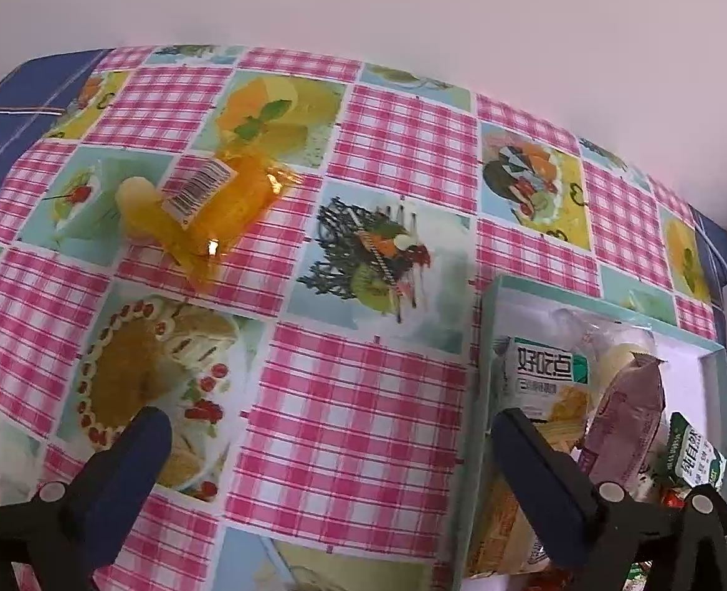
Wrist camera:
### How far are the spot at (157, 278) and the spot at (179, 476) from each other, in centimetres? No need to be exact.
Measured in 3D, the distance from the spot at (157, 278) to the spot at (179, 476) is 13 centimetres.

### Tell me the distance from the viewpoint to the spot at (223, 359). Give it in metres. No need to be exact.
Along the camera's viewing axis, the spot at (223, 359) is 0.21 metres out.

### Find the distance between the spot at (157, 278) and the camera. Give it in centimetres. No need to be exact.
The distance from the camera to the spot at (157, 278) is 23 centimetres.

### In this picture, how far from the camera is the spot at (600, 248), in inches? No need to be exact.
From the lens, the spot at (600, 248) is about 12 inches away.

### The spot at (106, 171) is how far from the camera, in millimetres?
The depth of the spot at (106, 171) is 257 millimetres.

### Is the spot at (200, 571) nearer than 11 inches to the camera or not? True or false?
True.

